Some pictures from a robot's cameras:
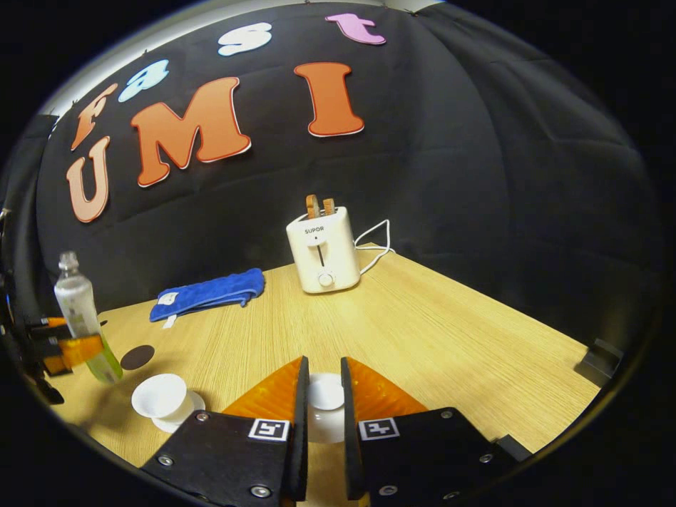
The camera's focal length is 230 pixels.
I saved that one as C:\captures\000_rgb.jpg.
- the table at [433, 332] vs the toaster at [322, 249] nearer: the table
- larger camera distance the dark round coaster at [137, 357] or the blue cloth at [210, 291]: the blue cloth
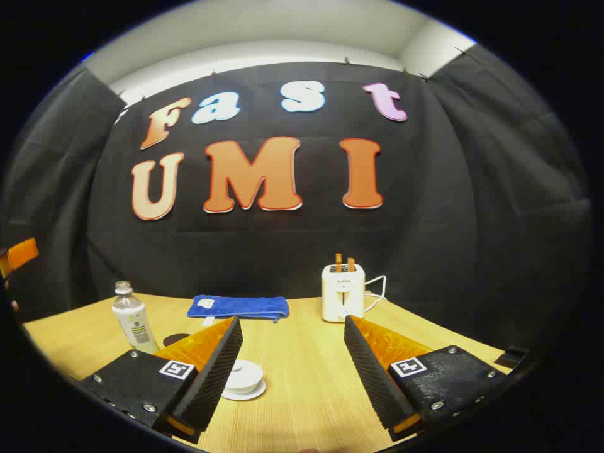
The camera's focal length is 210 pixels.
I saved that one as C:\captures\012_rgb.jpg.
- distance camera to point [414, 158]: 0.763 m
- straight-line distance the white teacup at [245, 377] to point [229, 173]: 0.725 m
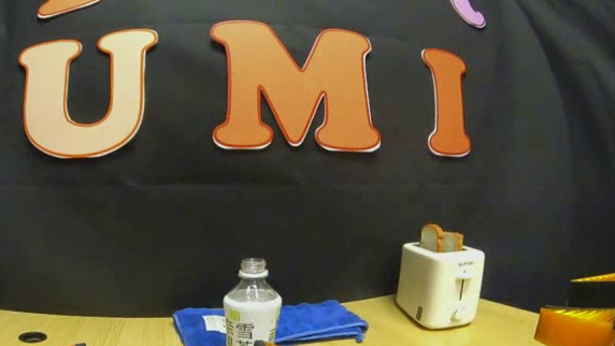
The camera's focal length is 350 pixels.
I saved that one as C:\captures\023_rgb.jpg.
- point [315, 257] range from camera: 0.684 m
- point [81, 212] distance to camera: 0.513 m
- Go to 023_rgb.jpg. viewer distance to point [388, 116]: 0.736 m
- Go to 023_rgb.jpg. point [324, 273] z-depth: 0.698 m
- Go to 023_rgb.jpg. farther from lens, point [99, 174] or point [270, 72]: point [270, 72]
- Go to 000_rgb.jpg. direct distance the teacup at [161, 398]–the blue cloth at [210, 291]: 0.442 m
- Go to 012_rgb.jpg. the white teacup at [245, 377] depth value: 0.202 m
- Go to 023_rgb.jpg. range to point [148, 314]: 0.556 m
